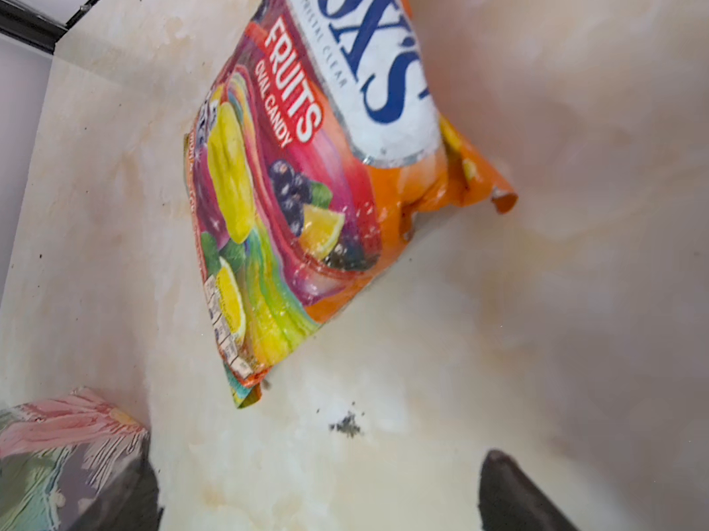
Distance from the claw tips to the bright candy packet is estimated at 8 cm.
